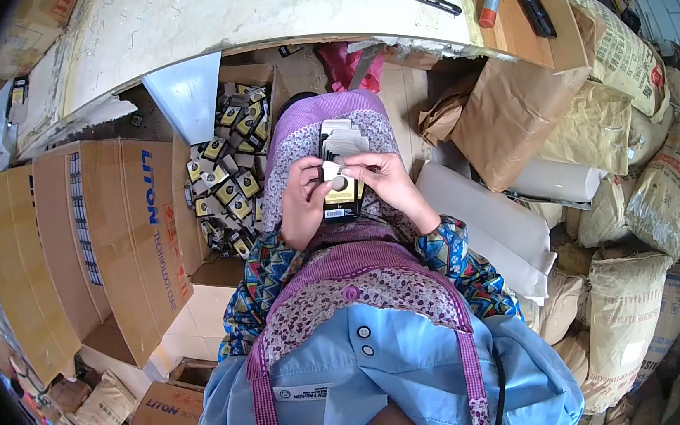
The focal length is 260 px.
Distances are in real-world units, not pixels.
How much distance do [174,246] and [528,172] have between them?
1336 mm

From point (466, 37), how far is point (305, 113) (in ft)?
1.054

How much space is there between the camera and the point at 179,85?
297 mm

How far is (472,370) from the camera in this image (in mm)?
152

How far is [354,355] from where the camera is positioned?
18.0cm

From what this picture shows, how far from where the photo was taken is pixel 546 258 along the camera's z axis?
0.537m

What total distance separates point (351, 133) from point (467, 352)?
0.404 m

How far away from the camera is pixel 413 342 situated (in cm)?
19.1

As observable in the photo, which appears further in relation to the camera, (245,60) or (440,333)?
(245,60)

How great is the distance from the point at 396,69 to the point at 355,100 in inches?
23.16

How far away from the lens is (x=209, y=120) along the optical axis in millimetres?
351

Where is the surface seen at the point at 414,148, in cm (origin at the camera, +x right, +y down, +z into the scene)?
(30.9, -27.0, 101.4)

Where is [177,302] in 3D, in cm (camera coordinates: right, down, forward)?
(-56.4, 31.3, 70.9)

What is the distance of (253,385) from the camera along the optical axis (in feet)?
0.580

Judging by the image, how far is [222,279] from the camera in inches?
32.12

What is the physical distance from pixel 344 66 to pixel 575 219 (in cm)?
124.7

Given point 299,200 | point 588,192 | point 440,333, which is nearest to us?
point 440,333

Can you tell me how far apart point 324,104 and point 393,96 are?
23.67 inches

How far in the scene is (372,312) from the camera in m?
0.218

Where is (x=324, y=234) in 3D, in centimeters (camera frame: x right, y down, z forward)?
(-2.6, 3.6, 42.1)

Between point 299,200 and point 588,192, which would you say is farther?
point 588,192

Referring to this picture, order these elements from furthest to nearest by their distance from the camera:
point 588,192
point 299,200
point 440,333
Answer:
point 588,192
point 299,200
point 440,333
